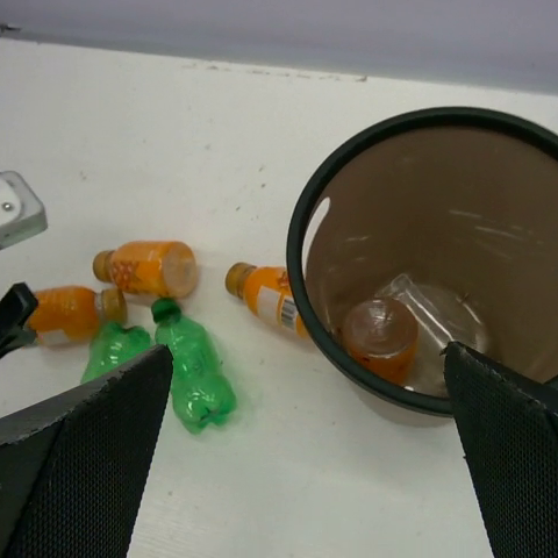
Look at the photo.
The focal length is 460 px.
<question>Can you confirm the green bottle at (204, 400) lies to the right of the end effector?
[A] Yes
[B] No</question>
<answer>[B]</answer>
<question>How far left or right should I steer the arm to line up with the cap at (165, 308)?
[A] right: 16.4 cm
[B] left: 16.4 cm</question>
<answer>[B]</answer>
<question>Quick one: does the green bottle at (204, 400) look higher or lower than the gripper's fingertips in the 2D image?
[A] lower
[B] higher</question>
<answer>[A]</answer>
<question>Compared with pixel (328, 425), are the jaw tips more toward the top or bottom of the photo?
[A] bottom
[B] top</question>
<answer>[B]</answer>
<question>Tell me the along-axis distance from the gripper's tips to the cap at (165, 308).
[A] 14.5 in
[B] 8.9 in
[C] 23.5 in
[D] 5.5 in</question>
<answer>[B]</answer>
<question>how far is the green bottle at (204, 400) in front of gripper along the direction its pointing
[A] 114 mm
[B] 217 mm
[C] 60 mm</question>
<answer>[A]</answer>
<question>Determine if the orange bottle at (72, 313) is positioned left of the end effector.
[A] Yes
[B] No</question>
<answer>[A]</answer>
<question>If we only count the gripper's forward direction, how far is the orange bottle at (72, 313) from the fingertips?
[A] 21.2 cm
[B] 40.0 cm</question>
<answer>[A]</answer>
